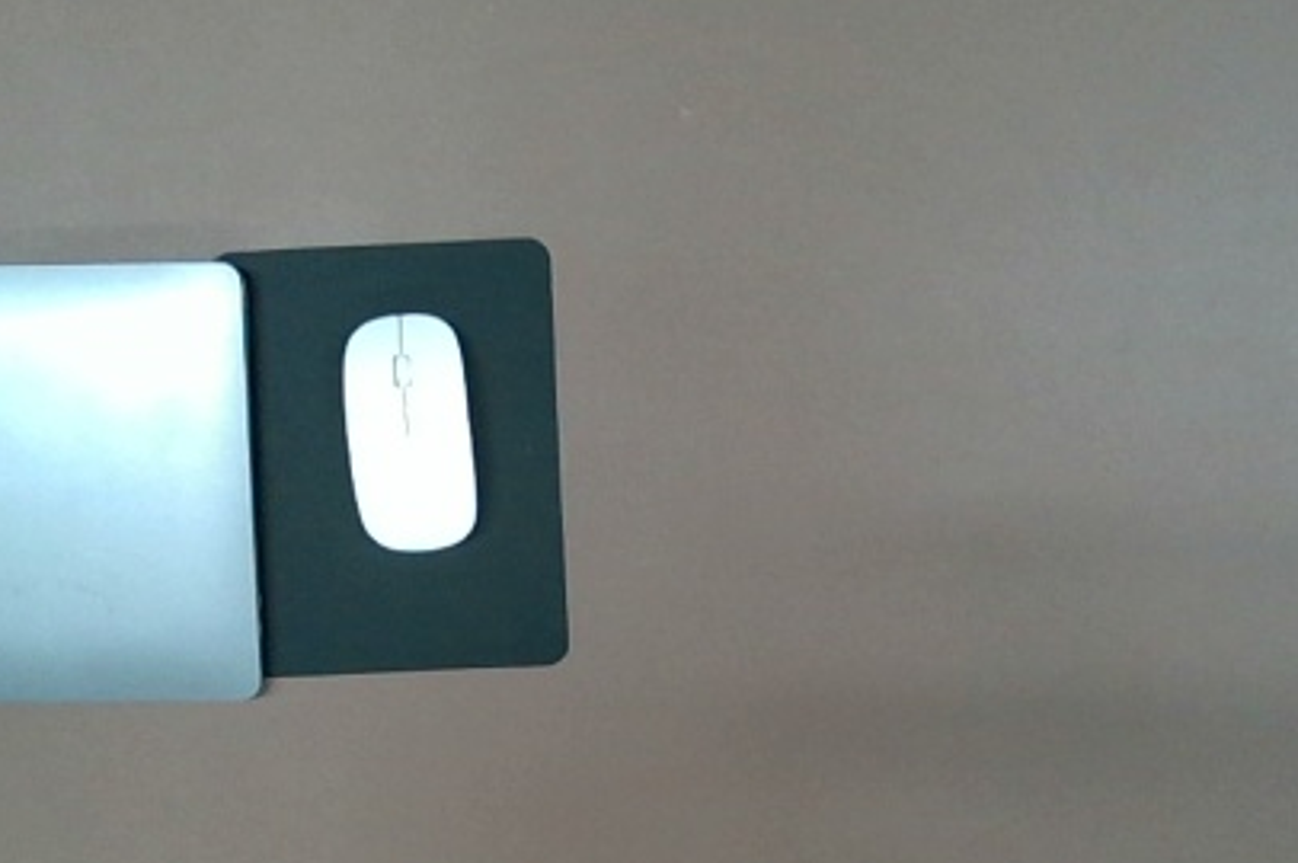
Tell me the distance from the viewpoint to the white mouse.
0.599 m
Across, is the white mouse bigger than 0.038 m? Answer yes or no.
yes
If you measured the white mouse with a tape, what would you get along its longest side?
0.116 m
